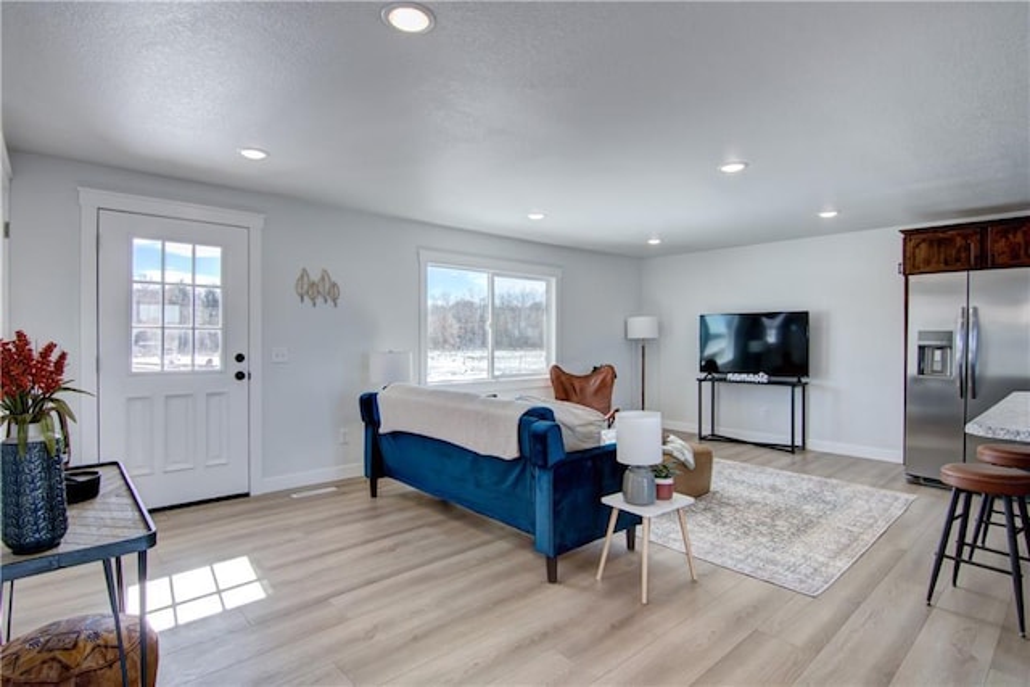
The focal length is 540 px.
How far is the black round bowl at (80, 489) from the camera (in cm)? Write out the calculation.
Edge pixels: (65, 485), (100, 485)
Physical span ≈ 10.8 cm
Span in the image = 100 - 65 = 35 px
Depth = focal length × physical span / span in the image = 540 × 10.8 / 35 = 166.6 cm
